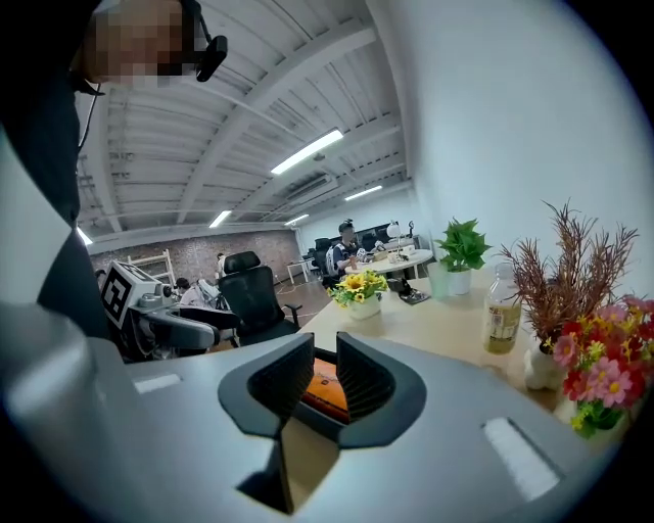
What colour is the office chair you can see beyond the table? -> Black
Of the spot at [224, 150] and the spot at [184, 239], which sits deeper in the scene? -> The spot at [184, 239]
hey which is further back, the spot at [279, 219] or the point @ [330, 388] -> The spot at [279, 219]
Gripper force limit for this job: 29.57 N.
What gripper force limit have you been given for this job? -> My gripper force limit is 29.57 N.
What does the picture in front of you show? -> A fisheye view of an office-like room shows gripper jaws over an orange item, with a table of potted plants and flowers, a black chair and people in the background.
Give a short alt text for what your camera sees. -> A gripper at a table decorated with plants and flowers in a large workspace.
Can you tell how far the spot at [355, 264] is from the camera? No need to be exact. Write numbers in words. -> One hundred fifty-eight centimetres
